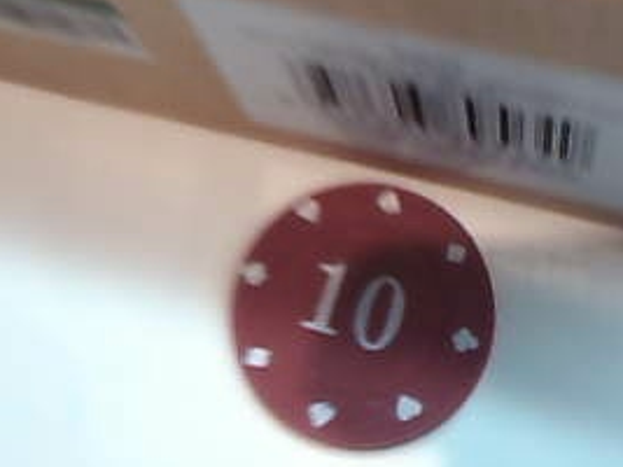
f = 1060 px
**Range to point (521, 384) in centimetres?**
Approx. 14.8 cm

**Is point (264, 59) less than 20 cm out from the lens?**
Yes

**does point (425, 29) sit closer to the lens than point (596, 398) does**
Yes

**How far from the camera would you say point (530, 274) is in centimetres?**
Approx. 15.1 cm

